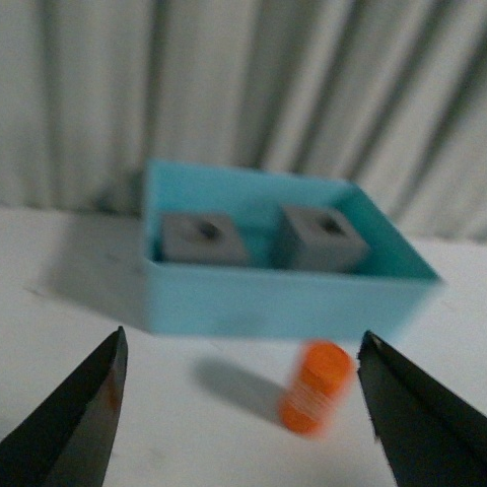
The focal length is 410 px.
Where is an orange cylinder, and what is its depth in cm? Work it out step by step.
Position in the image: (323, 377)
Edge pixels: (292, 378), (340, 398)
Size in the image = sqrt((340 - 292)^2 + (398 - 378)^2) = 52 px
Actual size: about 4.1 cm
Depth = focal length * actual size / size in the image = 410 * 4.1 / 52 = 32.3 cm
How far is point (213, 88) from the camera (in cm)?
50.3
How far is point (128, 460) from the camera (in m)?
0.33
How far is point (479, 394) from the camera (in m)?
0.44
